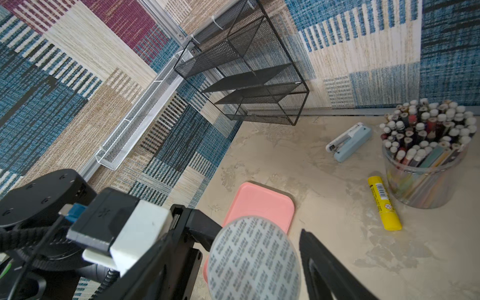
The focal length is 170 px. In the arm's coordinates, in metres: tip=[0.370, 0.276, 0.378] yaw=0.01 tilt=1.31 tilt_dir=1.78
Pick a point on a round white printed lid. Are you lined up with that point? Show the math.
Round white printed lid: at (259, 275)
Where the gripper would land if lowered straight down: (248, 249)
Gap right in the image ≈ 0.004 m
Gap up in the image ≈ -0.012 m
Image right, in the arm's axes = (cos(yaw), sin(yaw)) = (cos(0.01), sin(0.01)) = (1.000, 0.010)
Image up, in the arm's axes = (-sin(yaw), cos(yaw)) = (-0.010, 1.000)
Move = gap right * image right + gap up * image up = 0.004 * (1.000, 0.010) + (-0.012) * (-0.010, 1.000) = (0.004, -0.012) m
New position = tip + move = (0.370, 0.276) + (0.004, -0.012) = (0.374, 0.264) m
Length of the move = sqrt(0.004^2 + (-0.012)^2) = 0.013 m
Lined up (within 0.02 m)? 0.013 < 0.02, so yes
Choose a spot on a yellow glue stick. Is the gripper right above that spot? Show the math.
Yellow glue stick: at (390, 221)
Where the gripper would land if lowered straight down: (248, 249)
Gap right in the image ≈ 0.102 m
Gap up in the image ≈ 0.101 m
Image right, in the arm's axes = (cos(yaw), sin(yaw)) = (cos(0.01), sin(0.01)) = (1.000, 0.010)
Image up, in the arm's axes = (-sin(yaw), cos(yaw)) = (-0.010, 1.000)
Move = gap right * image right + gap up * image up = 0.102 * (1.000, 0.010) + 0.101 * (-0.010, 1.000) = (0.101, 0.102) m
New position = tip + move = (0.370, 0.276) + (0.101, 0.102) = (0.471, 0.378) m
Length of the move = sqrt(0.101^2 + 0.102^2) = 0.144 m
Lined up (within 0.02 m)? 0.144 >= 0.02, so no
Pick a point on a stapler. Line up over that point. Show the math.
Stapler: at (350, 140)
Where the gripper would land if lowered straight down: (248, 249)
Gap right in the image ≈ 0.116 m
Gap up in the image ≈ 0.286 m
Image right, in the arm's axes = (cos(yaw), sin(yaw)) = (cos(0.01), sin(0.01)) = (1.000, 0.010)
Image up, in the arm's axes = (-sin(yaw), cos(yaw)) = (-0.010, 1.000)
Move = gap right * image right + gap up * image up = 0.116 * (1.000, 0.010) + 0.286 * (-0.010, 1.000) = (0.113, 0.287) m
New position = tip + move = (0.370, 0.276) + (0.113, 0.287) = (0.483, 0.563) m
Length of the move = sqrt(0.113^2 + 0.287^2) = 0.308 m
Lined up before moving (within 0.02 m)? 0.308 >= 0.02, so no
